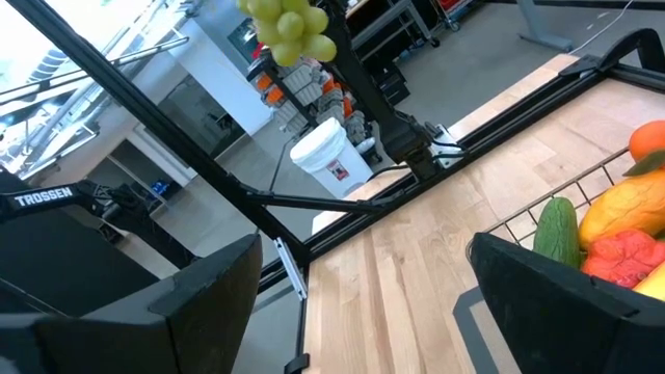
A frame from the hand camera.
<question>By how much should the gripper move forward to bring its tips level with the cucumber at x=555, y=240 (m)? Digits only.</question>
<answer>0.200</answer>
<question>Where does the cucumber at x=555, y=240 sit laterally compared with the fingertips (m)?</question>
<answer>right by 0.212</answer>
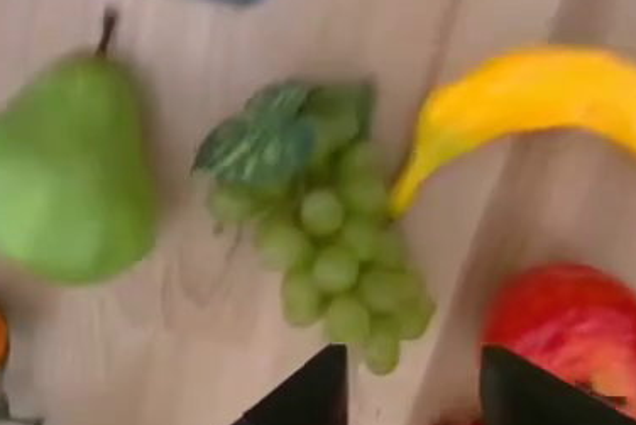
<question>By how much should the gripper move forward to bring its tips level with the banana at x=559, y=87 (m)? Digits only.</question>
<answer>0.134</answer>
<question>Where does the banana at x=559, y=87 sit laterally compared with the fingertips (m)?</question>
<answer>right by 0.068</answer>
